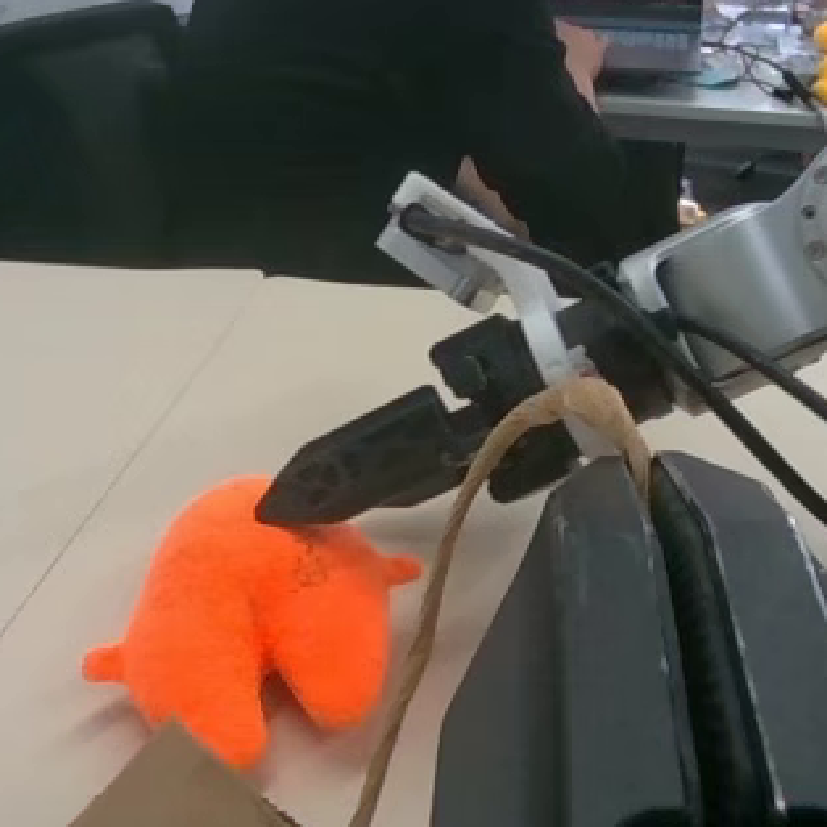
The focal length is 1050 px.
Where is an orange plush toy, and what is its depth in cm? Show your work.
Location: (246, 601)
Edge pixels: (151, 570), (378, 693)
Apparent size = √((378 − 151)² + (693 − 570)²) = 258 px
Physical size ≈ 9.1 cm
Distance = focal length × physical size ÷ apparent size = 1050 × 9.1 ÷ 258 = 37.0 cm
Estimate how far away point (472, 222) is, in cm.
34.1
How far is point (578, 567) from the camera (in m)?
0.073
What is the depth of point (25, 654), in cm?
38.7
